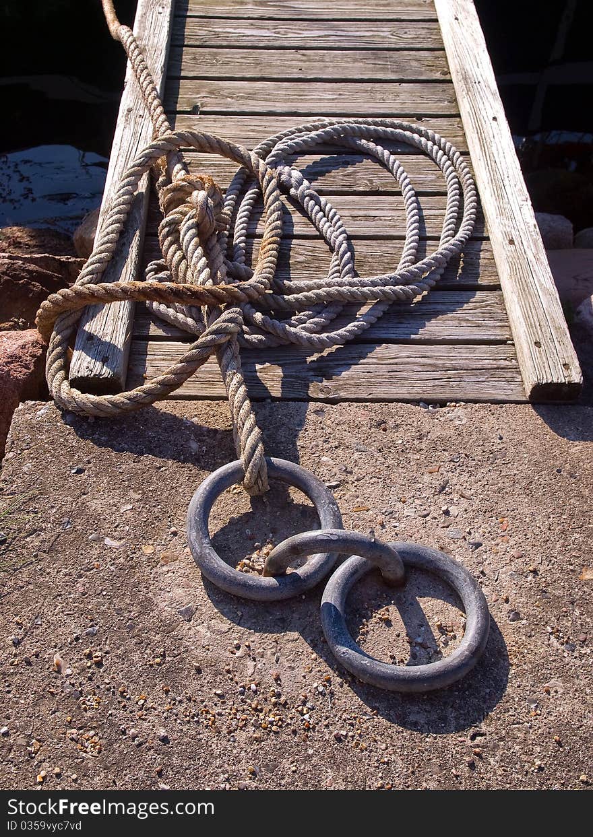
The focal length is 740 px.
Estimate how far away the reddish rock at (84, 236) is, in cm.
465.2
